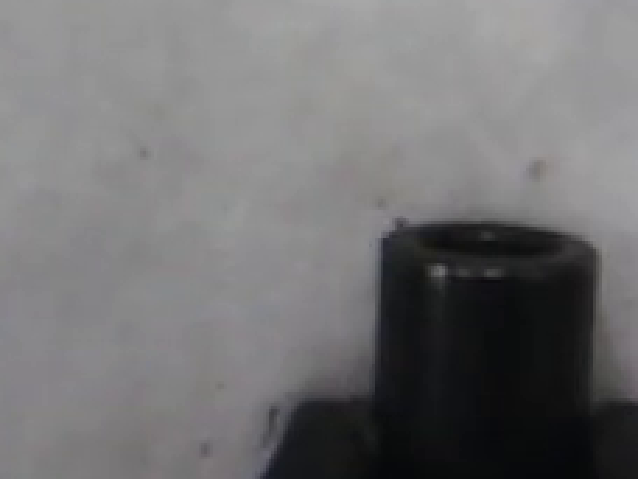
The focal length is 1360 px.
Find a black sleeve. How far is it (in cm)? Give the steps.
Location: (488, 334)
Edges: (381, 449), (585, 458)
Span in the image = √((585 - 381)² + (458 - 449)²) = 204 px
Real span ≈ 1.7 cm
Depth = focal length × real span / span in the image = 1360 × 1.7 / 204 = 11.3 cm
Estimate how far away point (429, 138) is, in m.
0.111
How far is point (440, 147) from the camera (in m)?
0.111
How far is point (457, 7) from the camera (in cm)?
10.9
